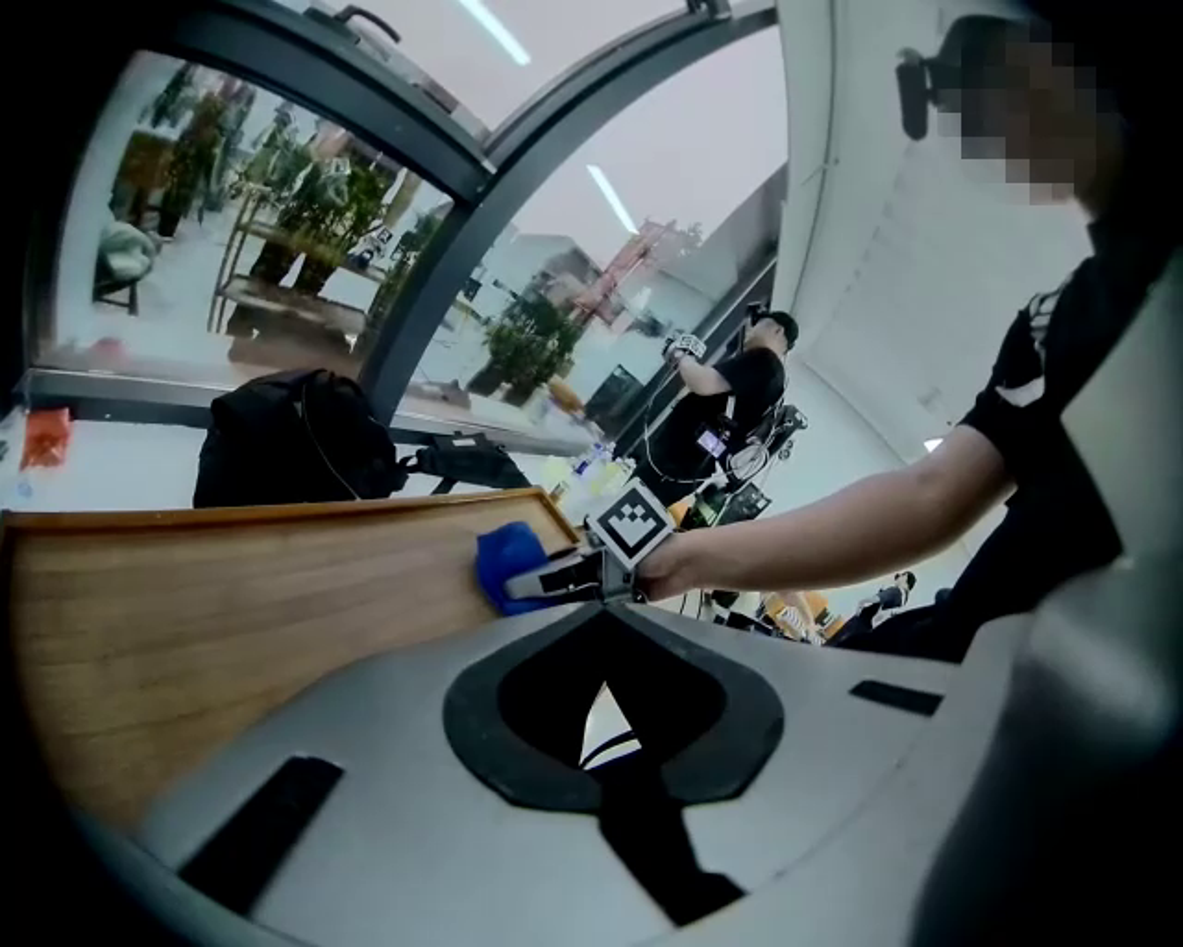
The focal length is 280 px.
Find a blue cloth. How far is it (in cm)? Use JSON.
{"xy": [511, 550], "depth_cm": 29.7}
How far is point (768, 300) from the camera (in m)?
1.751
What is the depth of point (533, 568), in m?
0.295
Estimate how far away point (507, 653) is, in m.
0.064
